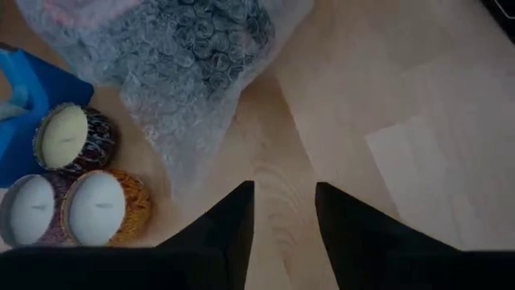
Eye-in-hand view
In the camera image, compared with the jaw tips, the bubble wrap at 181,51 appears higher.
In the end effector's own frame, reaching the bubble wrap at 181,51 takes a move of 55 millimetres left, 56 millimetres up and 63 millimetres forward.
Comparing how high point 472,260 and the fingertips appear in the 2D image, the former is lower.
